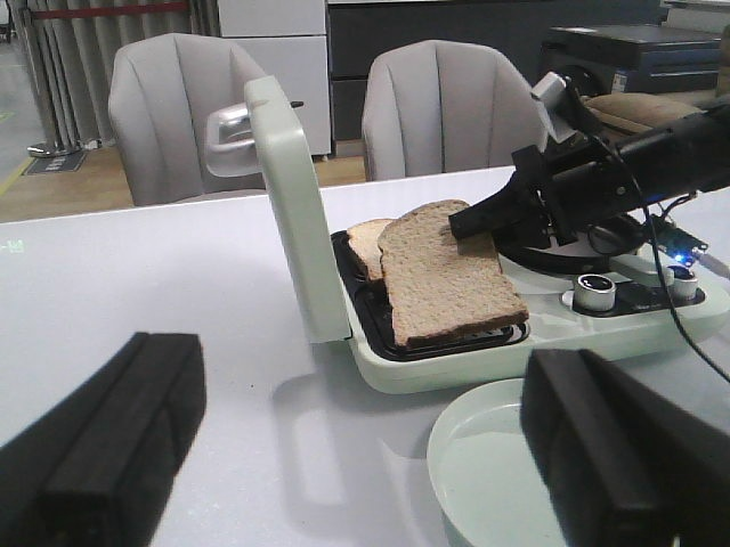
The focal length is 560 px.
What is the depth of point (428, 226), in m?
0.51
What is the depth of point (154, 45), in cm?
158.6
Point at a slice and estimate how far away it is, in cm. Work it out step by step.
Pixel: (449, 291)
Endpoints: (385, 285), (497, 257)
Size in pixels = √((497 − 385)² + (285 − 257)²) = 115 px
Real size ≈ 9.7 cm
Depth = focal length × real size ÷ size in pixels = 560 × 9.7 ÷ 115 = 47.2 cm
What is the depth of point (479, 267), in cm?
46.9
